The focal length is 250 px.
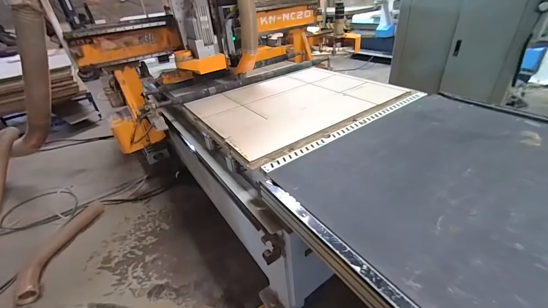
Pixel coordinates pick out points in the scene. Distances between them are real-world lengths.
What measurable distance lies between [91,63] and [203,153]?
1.19m

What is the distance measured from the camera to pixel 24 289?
1667 mm

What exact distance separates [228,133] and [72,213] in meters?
1.91

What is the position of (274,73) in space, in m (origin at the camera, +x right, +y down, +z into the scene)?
(0.002, -0.697, 2.181)

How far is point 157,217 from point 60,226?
2.626 ft

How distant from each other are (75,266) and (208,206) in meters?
1.01

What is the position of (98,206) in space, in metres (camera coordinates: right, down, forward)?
(-1.648, 0.492, 2.372)

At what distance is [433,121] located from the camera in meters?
1.36

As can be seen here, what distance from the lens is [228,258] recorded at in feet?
5.99

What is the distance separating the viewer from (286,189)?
1009 millimetres

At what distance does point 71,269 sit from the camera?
5.924ft

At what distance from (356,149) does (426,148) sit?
0.30 meters

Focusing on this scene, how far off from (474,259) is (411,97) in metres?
1.21

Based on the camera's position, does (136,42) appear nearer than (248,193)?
No

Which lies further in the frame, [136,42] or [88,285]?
[136,42]

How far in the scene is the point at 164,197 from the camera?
2432 millimetres

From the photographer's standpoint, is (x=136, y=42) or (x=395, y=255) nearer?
(x=395, y=255)

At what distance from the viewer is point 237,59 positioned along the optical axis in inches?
83.77

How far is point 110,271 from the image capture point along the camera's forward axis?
1.79 metres

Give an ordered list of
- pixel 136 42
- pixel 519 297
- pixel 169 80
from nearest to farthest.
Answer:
pixel 519 297 < pixel 136 42 < pixel 169 80

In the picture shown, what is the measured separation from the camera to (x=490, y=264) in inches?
26.41

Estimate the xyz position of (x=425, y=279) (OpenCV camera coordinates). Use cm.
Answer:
(38.7, 32.1, 64.7)

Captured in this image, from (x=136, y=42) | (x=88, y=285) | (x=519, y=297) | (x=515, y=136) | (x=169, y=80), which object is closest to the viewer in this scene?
(x=519, y=297)
